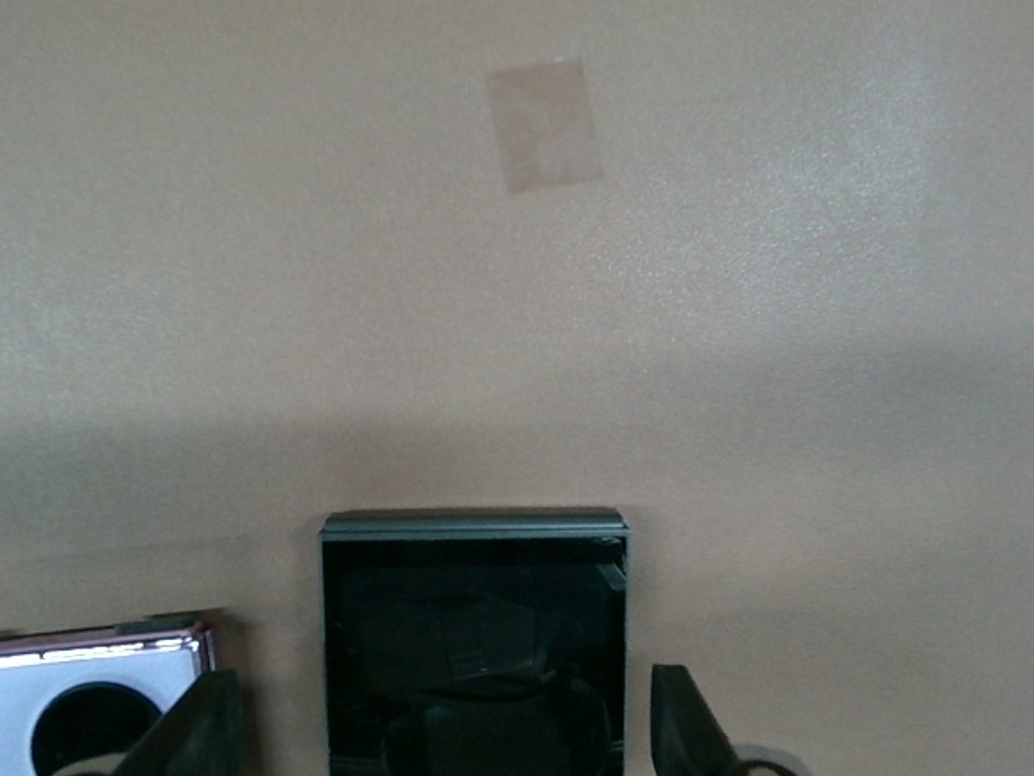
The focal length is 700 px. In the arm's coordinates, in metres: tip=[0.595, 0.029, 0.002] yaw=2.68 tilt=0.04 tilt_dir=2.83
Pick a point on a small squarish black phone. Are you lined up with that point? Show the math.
Small squarish black phone: at (475, 671)
Where the gripper would land: (449, 680)
Offset right in the image: about 0.007 m
Offset up in the image: about 0.002 m
Image right, in the arm's axes = (cos(yaw), sin(yaw)) = (cos(2.68), sin(2.68)) = (-0.895, 0.445)
Image up, in the arm's axes = (-sin(yaw), cos(yaw)) = (-0.445, -0.895)
Move = offset right * image right + offset up * image up = 0.007 * (-0.895, 0.445) + 0.002 * (-0.445, -0.895) = (-0.007, 0.001) m
New position = tip + move = (0.595, 0.029) + (-0.007, 0.001) = (0.588, 0.030) m
Distance to move = sqrt((-0.007)^2 + 0.001^2) = 0.007 m
Lined up (within 0.02 m)? 0.007 < 0.02, so yes
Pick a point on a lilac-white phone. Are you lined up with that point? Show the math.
Lilac-white phone: at (56, 724)
Where the gripper would land: (449, 680)
Offset right in the image: about -0.090 m
Offset up in the image: about -0.006 m
Image right, in the arm's axes = (cos(yaw), sin(yaw)) = (cos(2.68), sin(2.68)) = (-0.895, 0.445)
Image up, in the arm's axes = (-sin(yaw), cos(yaw)) = (-0.445, -0.895)
Move = offset right * image right + offset up * image up = -0.090 * (-0.895, 0.445) + (-0.006) * (-0.445, -0.895) = (0.083, -0.035) m
New position = tip + move = (0.595, 0.029) + (0.083, -0.035) = (0.678, -0.006) m
Distance to move = sqrt(0.083^2 + (-0.035)^2) = 0.090 m
Lined up (within 0.02 m)? 0.090 >= 0.02, so no
